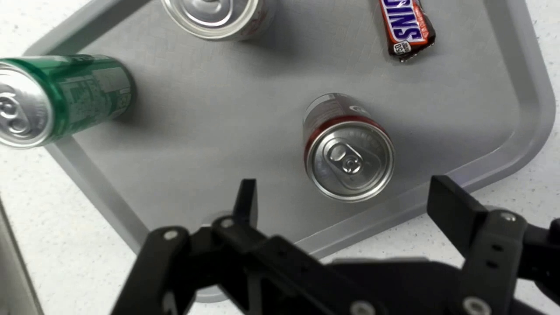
the spot at <169, 110> z-depth (cm) = 29.8
line length the silvery can seen at <214, 18> to the spot at <375, 117> (cm) = 17.4
estimated depth of the silvery can seen at <214, 18> (cm) = 17.3
closer one (the spot at <148, 245>, the spot at <472, 275>) = spot at <472, 275>
